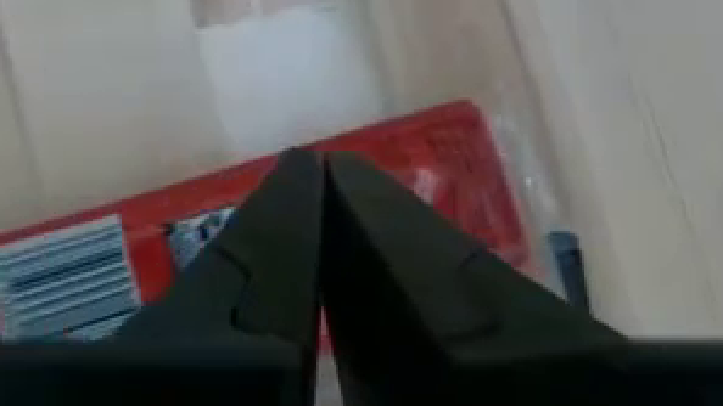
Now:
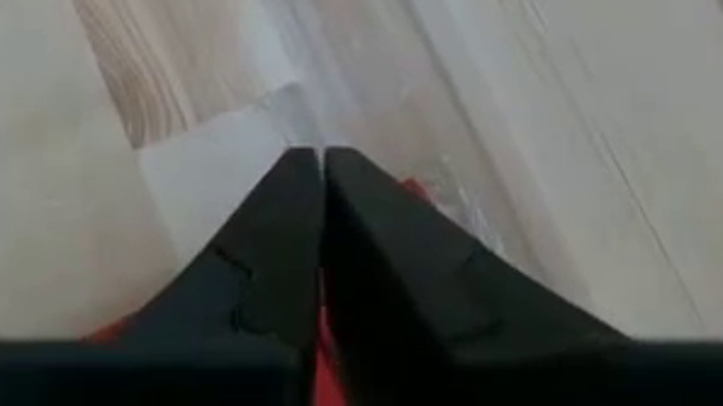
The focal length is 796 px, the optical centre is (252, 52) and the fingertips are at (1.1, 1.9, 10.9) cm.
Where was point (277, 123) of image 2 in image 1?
[341, 26]
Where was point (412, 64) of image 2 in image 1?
out of view
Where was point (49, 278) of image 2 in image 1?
[101, 144]
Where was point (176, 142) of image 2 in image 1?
[240, 28]
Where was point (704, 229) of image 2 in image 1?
out of view
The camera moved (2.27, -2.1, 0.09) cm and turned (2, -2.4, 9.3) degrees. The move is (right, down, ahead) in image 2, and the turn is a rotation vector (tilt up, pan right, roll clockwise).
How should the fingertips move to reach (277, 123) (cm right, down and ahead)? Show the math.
Same point in image 1: (341, 26)
Lens distortion: small
With the camera's turn undone = (341, 26) rotated by (-2, 2.4, -9.3) degrees = (372, 37)
Parallax in x = 372 − 277 = 95 px
Pixels from centre = 372 − 252 = 120 px
Depth = (focal length × move right − pixels from centre × move ahead) ÷ parallax = (796 × 2.27 − 120 × 0.09) ÷ 95 = (1806.92 − 10.8) ÷ 95 = 1796.12 ÷ 95 = 18.9 cm
Right of the camera = (x − centre x) × depth ÷ focal length = (277 − 252) × 18.9 ÷ 796 = 0.6 cm
Down from the camera = (y − centre y) × depth ÷ focal length = (123 − 52) × 18.9 ÷ 796 = 1.7 cm
Offset = (right, down, depth) − fingertips = (0.6, 1.7, 18.9) − (1.1, 1.9, 10.9) = (-0.5, -0.2, 8.0) cm
Would closing now pinch that exact spot? no
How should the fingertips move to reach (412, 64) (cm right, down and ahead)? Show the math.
Same point in image 1: out of view, so can't triangulate
Estimated depth ≈ 19.8 cm
Right of the camera = (x − centre x) × depth ÷ focal length = (412 − 252) × 19.8 ÷ 796 = 4.0 cm
Down from the camera = (y − centre y) × depth ÷ focal length = (64 − 52) × 19.8 ÷ 796 = 0.3 cm
Offset = (right, down, depth) − fingertips = (4.0, 0.3, 19.8) − (1.1, 1.9, 10.9) = (2.9, -1.6, 8.9) cm
Would closing now pinch that exact spot? no
